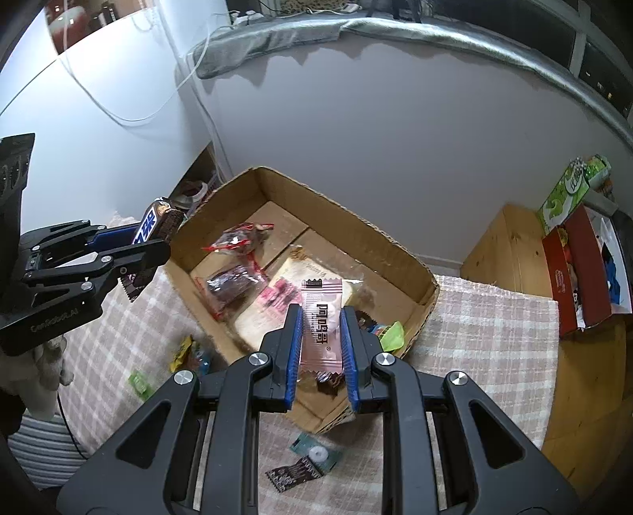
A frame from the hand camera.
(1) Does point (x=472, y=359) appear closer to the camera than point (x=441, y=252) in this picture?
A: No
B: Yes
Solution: B
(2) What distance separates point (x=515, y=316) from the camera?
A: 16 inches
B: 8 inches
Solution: B
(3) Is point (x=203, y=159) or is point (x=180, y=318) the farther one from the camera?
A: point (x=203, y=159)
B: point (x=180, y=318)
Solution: A
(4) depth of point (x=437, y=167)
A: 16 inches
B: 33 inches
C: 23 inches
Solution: C
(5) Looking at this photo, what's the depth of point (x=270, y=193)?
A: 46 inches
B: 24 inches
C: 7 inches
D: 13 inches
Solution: D
